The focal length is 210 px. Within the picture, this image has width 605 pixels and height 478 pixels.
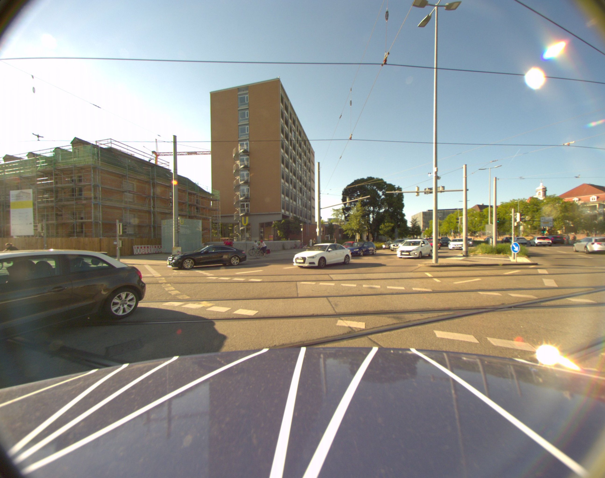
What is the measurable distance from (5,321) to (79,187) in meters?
31.2

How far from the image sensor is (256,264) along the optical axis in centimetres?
1642

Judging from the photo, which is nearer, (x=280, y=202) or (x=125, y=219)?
(x=125, y=219)

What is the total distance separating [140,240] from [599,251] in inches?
1712

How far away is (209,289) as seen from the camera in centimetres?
729

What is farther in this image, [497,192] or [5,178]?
[5,178]

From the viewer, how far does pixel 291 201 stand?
57.2 meters

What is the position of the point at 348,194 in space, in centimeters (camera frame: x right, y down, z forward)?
(1393, -1480, 6668)

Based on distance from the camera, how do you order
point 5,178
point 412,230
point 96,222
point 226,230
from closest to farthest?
point 96,222 → point 5,178 → point 412,230 → point 226,230

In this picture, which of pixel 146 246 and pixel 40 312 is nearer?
pixel 40 312

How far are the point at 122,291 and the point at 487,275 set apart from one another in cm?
1289

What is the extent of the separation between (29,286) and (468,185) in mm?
22326

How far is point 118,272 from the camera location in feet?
14.2

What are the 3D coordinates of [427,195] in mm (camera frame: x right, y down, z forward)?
(10811, -3959, 18529)

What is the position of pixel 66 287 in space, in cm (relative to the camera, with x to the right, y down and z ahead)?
(-391, 77, 351)

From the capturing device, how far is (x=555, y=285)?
7.47 metres

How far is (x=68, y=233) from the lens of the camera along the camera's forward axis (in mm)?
25277

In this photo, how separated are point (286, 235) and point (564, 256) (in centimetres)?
3947

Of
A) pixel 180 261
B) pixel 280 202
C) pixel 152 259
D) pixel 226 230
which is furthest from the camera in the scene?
pixel 226 230

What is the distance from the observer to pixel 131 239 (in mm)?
24071

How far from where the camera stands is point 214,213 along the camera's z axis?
52.2 m

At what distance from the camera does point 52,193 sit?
26719 millimetres

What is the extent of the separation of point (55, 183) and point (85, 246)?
1331 cm
